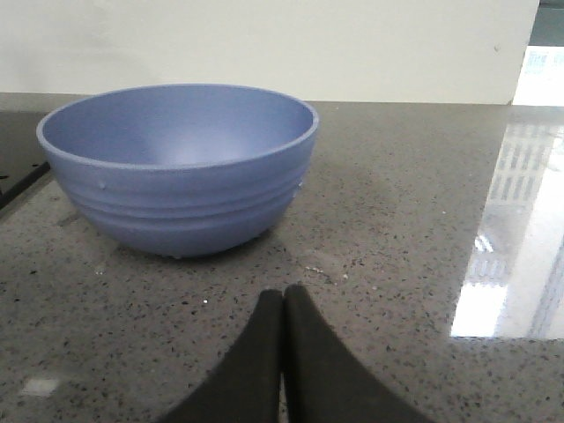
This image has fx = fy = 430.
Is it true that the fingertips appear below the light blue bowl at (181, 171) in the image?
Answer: yes
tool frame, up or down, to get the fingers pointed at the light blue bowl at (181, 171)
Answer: up
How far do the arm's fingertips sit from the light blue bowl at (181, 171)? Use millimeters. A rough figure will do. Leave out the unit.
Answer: 87
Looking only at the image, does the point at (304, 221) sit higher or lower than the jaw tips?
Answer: higher
